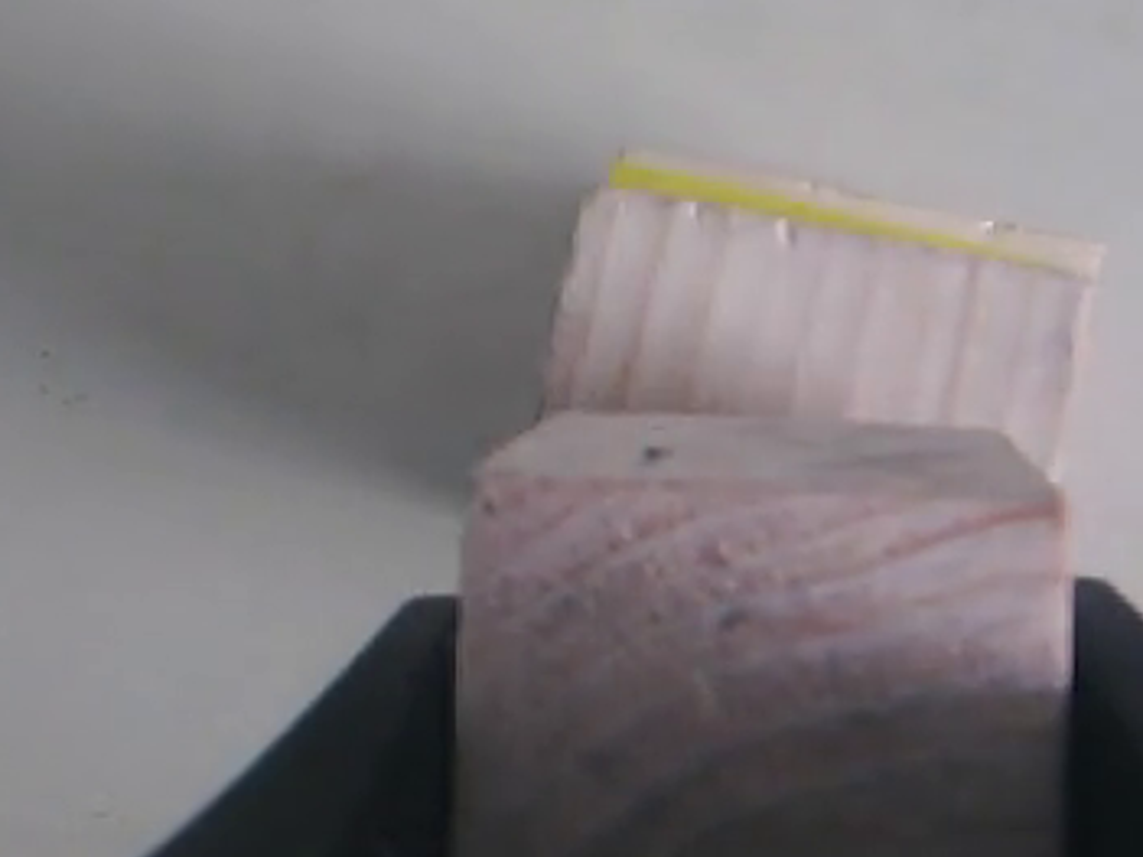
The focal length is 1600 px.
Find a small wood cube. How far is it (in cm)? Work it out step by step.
Pixel: (763, 650)
Edge pixels: (461, 749), (1060, 773)
Size in pixels = sqrt((1060 - 461)**2 + (773 - 749)**2) = 599 px
Real size ~ 3.7 cm
Distance from the camera = focal length * real size / size in pixels = 1600 * 3.7 / 599 = 9.9 cm
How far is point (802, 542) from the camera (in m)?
0.099
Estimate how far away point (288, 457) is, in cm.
34.4
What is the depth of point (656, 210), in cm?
14.3
